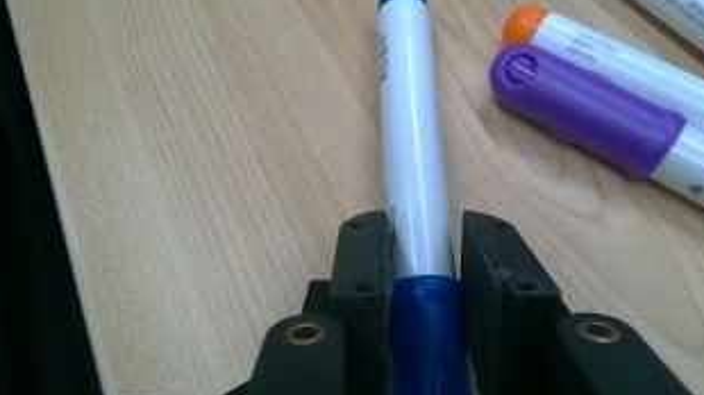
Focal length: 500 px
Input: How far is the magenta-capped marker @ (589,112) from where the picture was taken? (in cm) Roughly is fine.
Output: approx. 12 cm
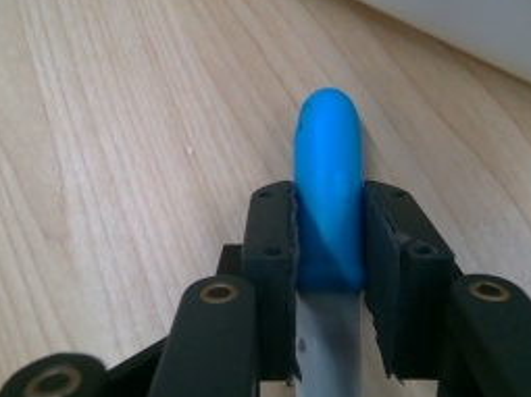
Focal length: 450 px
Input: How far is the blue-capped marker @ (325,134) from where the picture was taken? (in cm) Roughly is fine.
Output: approx. 9 cm
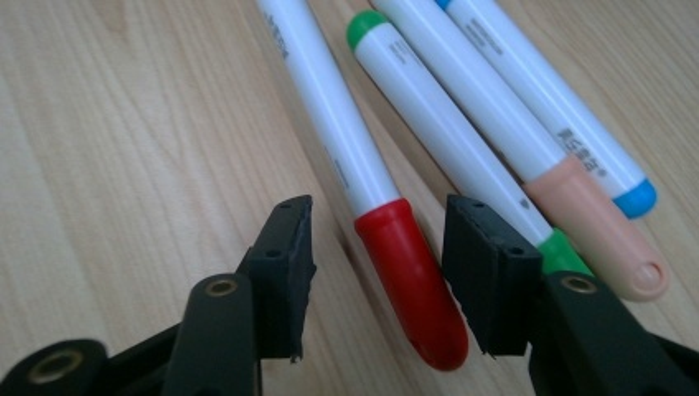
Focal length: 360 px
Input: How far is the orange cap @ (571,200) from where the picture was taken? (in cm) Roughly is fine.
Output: approx. 11 cm
